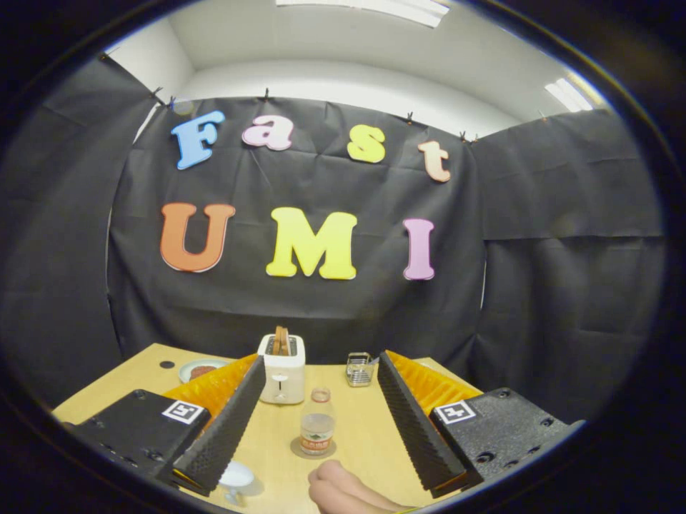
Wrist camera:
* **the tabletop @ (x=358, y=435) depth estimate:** 354 mm
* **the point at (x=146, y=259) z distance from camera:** 697 mm
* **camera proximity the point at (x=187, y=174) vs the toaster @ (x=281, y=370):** The toaster @ (x=281, y=370)
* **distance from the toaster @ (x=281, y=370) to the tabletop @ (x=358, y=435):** 244 mm
